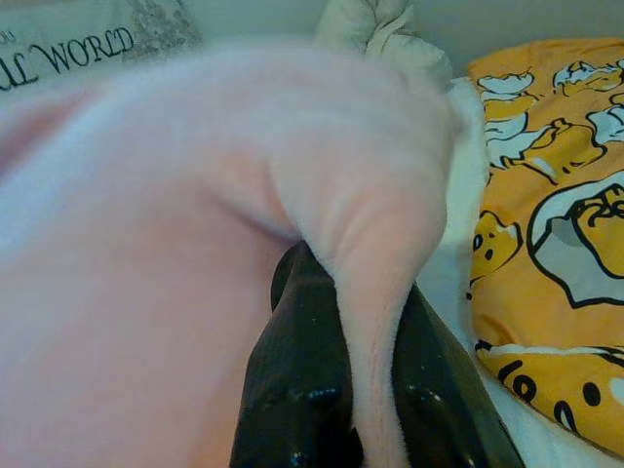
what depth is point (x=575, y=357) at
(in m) Its depth is about 0.282 m.
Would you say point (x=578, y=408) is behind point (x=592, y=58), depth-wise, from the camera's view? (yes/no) No
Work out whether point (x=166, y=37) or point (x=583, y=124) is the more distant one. That would be point (x=166, y=37).
